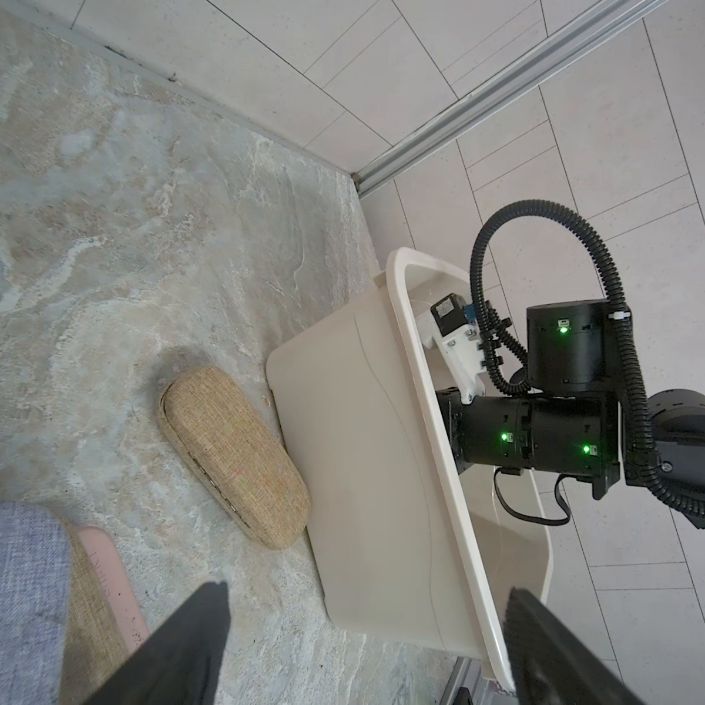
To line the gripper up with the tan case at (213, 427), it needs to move 115 millimetres left.
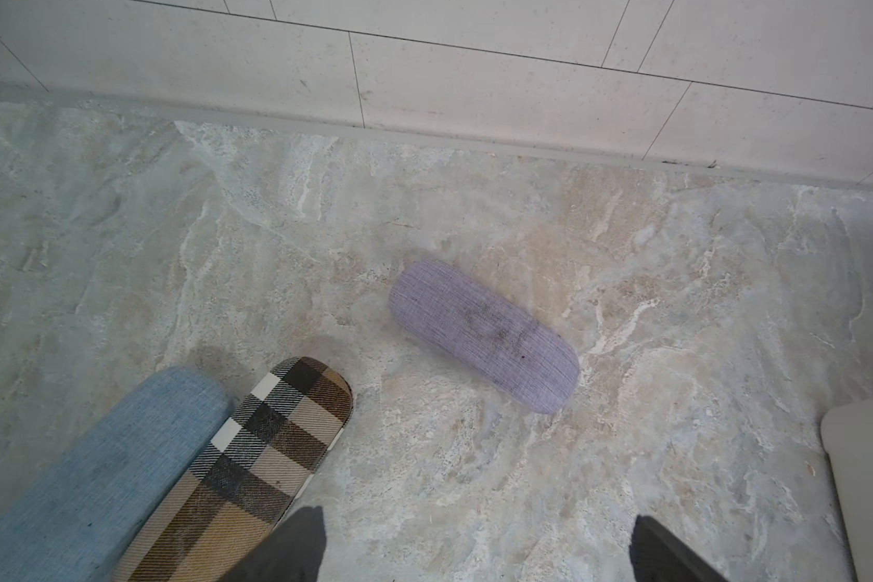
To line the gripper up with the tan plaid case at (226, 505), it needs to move 145 millimetres left.
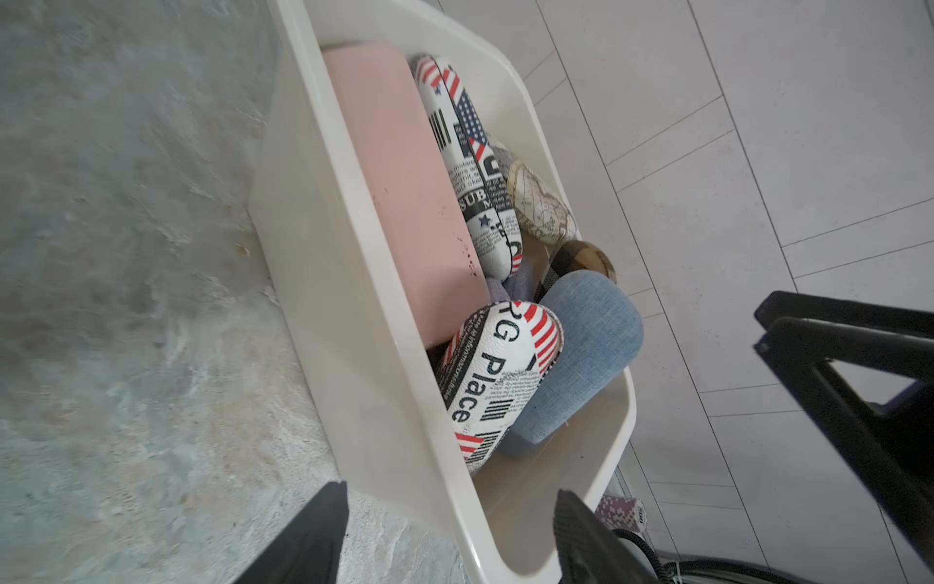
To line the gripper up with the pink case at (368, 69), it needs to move 48 millimetres left.
